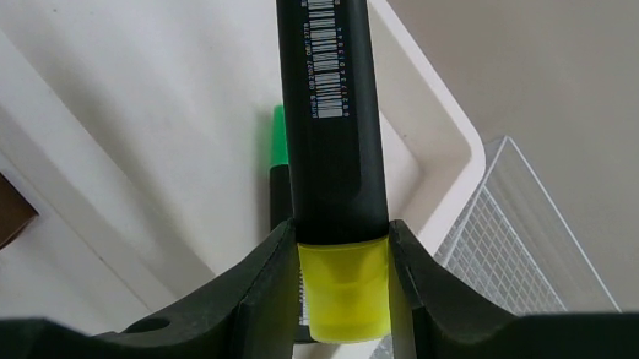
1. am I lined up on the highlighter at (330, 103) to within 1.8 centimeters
no
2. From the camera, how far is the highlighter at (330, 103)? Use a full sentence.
The picture puts the highlighter at (330, 103) at a depth of 12.6 centimeters.
